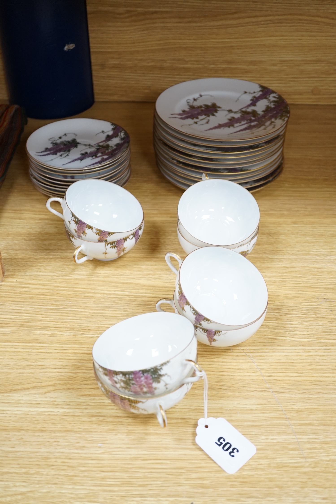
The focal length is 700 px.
### Can you tell me whether the white auction tag at pixel (224, 444) or the tea plate at pixel (222, 109) is the bigger object?
tea plate

### I'd like the real length of the white teacup at pixel (215, 333), please. In m, please. Number only.
0.094

### How wide is the white auction tag at pixel (224, 444) from the gripper's point of view (m)? Number only.
0.034

### Ranking the white teacup at pixel (215, 333) and the tea plate at pixel (222, 109) by distance from the camera, which comes out farther?
tea plate

